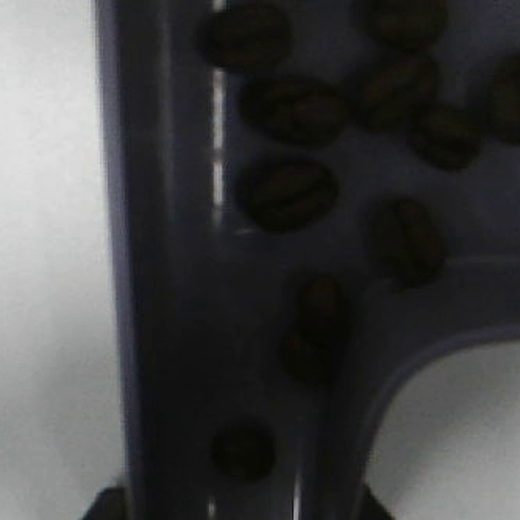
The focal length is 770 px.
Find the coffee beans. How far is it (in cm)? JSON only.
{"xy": [286, 189], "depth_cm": 11.2}
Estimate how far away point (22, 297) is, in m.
0.11
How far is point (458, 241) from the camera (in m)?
0.12
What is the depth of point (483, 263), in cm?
12.0
